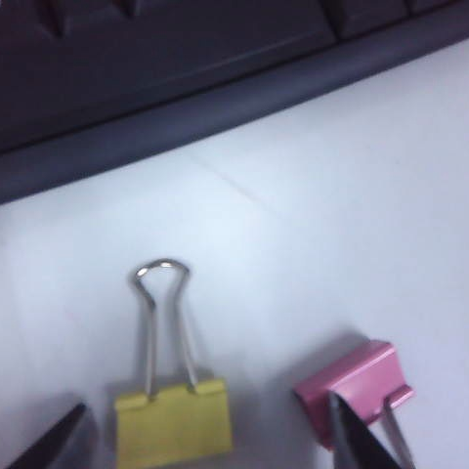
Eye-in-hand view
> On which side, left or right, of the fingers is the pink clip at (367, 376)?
Right.
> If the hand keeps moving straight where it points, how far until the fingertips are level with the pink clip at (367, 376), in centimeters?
0.9 centimeters.
